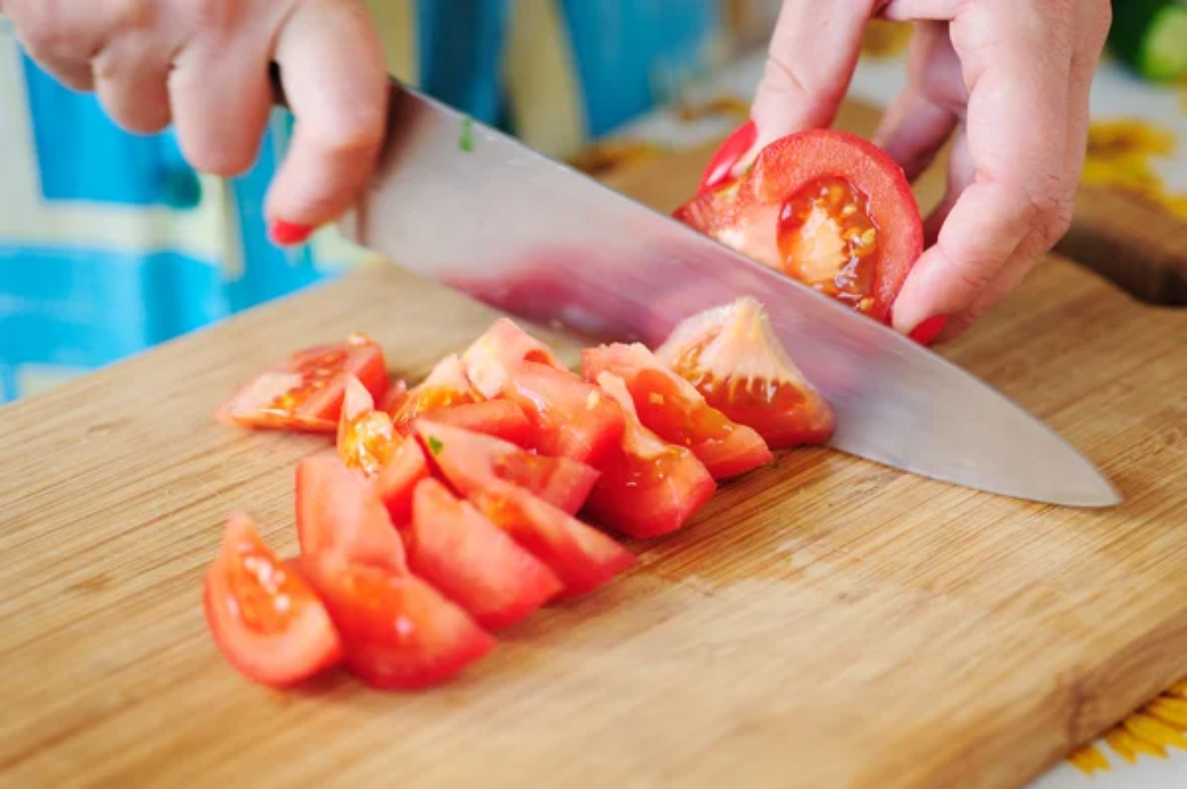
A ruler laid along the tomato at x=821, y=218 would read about 0.056 metres.
